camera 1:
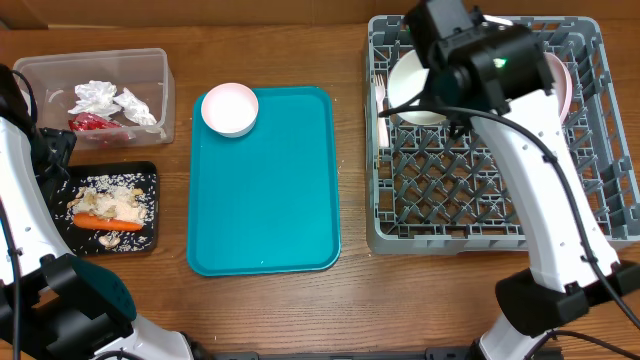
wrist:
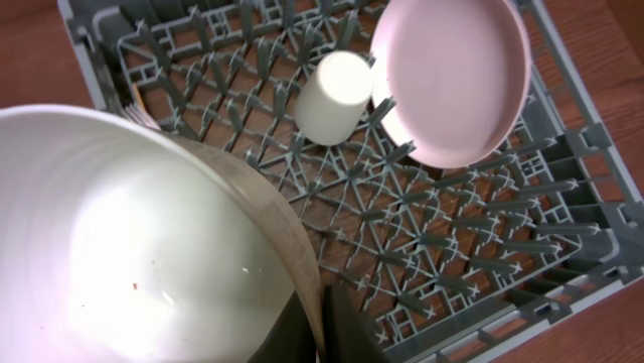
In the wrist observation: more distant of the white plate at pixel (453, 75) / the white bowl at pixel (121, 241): white plate
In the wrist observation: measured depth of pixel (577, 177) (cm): 39.3
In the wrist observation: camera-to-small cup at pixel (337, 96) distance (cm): 30.5
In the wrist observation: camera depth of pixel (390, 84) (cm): 38.0
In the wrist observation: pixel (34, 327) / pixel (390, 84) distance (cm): 36.2
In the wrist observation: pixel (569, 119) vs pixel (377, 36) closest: pixel (377, 36)
